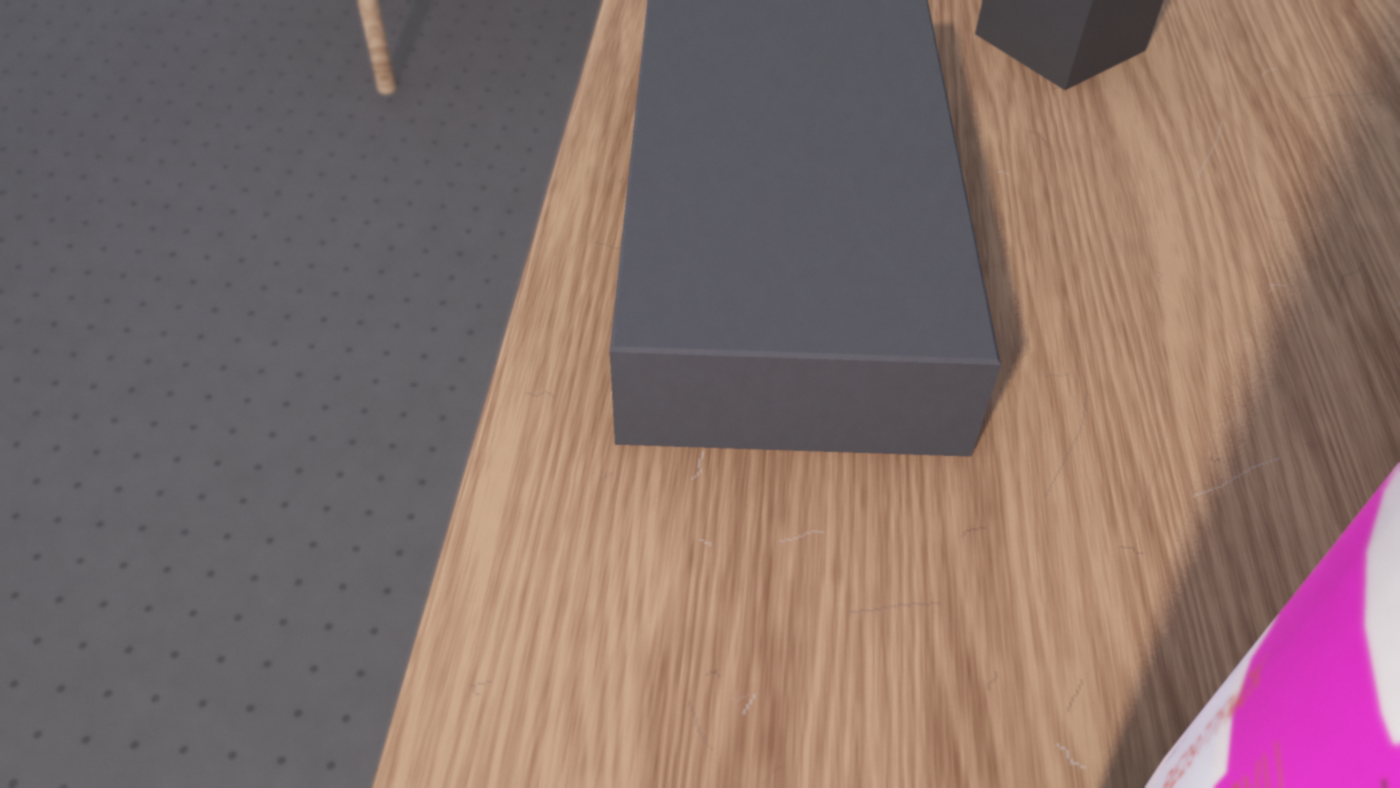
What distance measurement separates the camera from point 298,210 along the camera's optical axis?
1.610m

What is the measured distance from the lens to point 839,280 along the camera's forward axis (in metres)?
0.235

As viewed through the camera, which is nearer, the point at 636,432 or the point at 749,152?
the point at 636,432

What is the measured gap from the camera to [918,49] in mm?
292

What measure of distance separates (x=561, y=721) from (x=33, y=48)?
2068mm

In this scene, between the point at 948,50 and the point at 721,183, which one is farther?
the point at 948,50

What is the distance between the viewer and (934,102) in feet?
0.908

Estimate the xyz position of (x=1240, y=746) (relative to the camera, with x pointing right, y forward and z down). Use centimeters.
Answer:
(5.4, 11.4, 3.5)

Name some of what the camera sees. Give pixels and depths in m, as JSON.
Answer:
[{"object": "box", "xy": [798, 237], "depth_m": 0.243}]

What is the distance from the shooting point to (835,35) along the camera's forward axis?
0.969 feet

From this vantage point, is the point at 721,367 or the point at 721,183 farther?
the point at 721,183

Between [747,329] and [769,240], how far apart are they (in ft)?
0.089

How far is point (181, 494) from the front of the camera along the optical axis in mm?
1285

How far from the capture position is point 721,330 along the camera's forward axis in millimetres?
224

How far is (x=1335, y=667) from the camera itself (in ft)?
0.315

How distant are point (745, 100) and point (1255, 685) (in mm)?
195

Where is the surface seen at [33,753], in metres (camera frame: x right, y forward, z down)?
(-0.635, 1.084, 0.343)

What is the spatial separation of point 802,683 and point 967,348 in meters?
0.072
